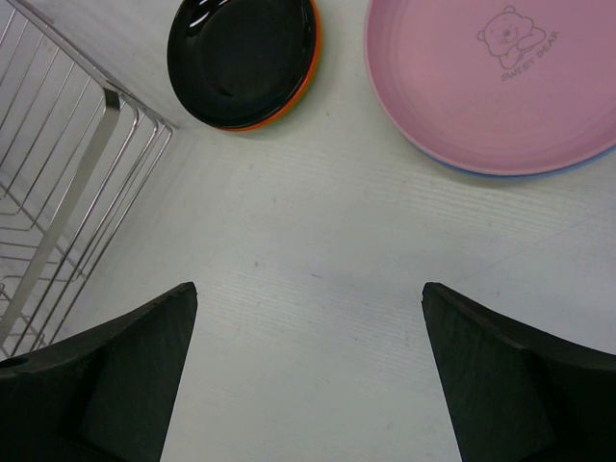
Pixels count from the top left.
Sideways distance, fingertips to the pink plate @ (497, 87)? Use cm. No need to be exact. Tell me briefly. Answer: Probably 14 cm right.
Is the black plate @ (241, 55) beyond where the jaws end up after a 50 cm advance along their pointing direction? (Y/N) Answer: N.
Exercise: find the lateral displacement from the fingertips to the black plate @ (241, 55). Use cm. No need to be exact. Tell me briefly. Answer: I'd say 6 cm left.
Compute the distance along the gripper's forward axis from the finger tips to the pink plate @ (497, 87). Use cm. No need to be exact. Tell me briefly. Answer: Still 18 cm.
